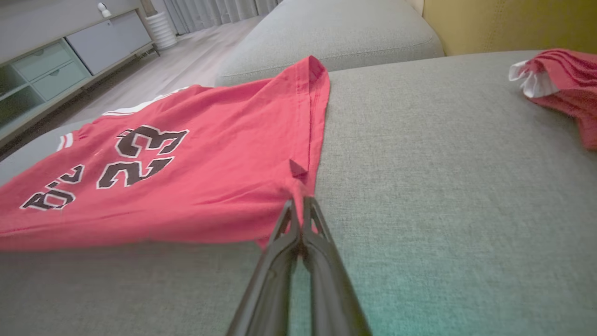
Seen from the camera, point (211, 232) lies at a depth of 0.15 m.
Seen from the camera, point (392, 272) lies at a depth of 0.12 m.
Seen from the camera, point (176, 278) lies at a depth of 0.15 m.
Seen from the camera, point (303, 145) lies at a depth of 0.19 m.
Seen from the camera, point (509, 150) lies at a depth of 0.16 m.
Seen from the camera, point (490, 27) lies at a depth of 0.38 m.
